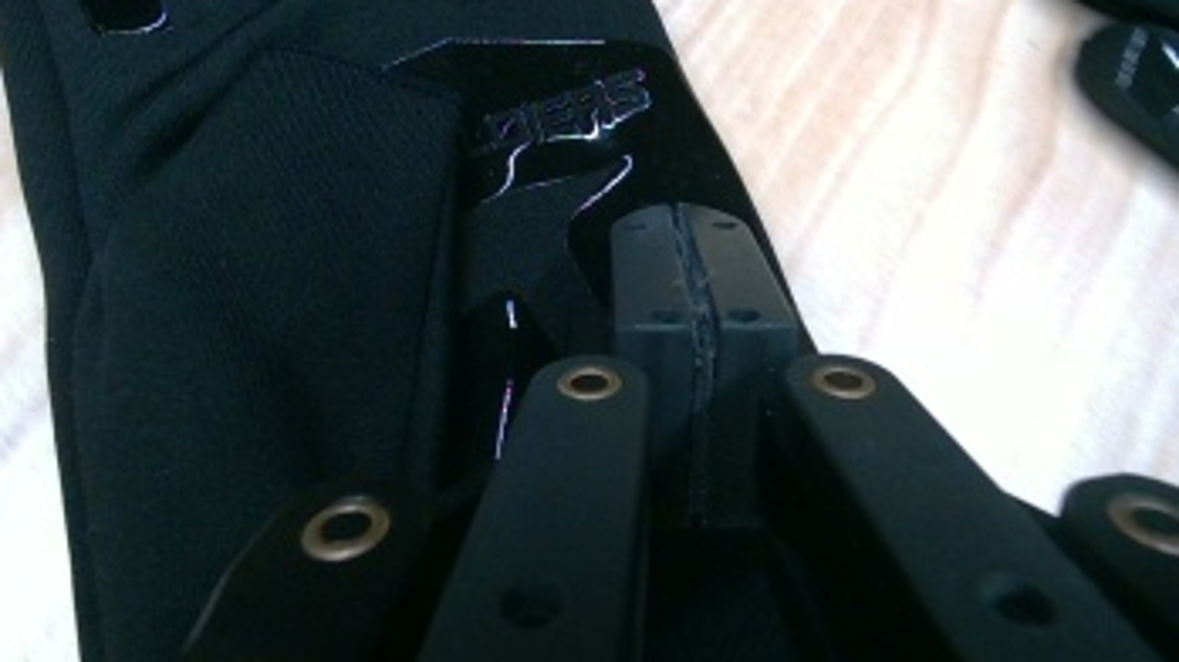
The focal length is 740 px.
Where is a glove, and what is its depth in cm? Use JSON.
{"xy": [339, 69], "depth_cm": 10.6}
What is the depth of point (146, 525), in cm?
8.3
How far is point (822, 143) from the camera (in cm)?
12.8
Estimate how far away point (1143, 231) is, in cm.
12.8
